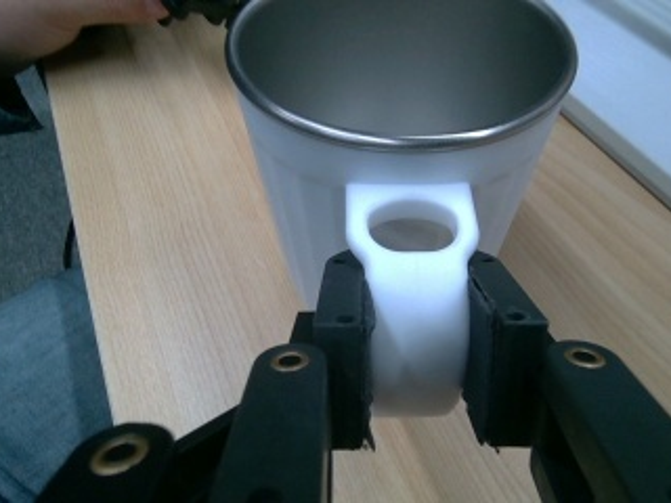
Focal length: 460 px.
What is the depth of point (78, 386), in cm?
25.7
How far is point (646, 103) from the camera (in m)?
0.23
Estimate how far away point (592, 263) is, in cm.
19.6
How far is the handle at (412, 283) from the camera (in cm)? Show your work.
Real span ≈ 4.3 cm
Endpoints: (412, 185), (412, 413)
Span in pixels = 413 - 185 = 228 px
Distance = focal length · real span / span in pixels = 460 · 4.3 / 228 = 8.7 cm
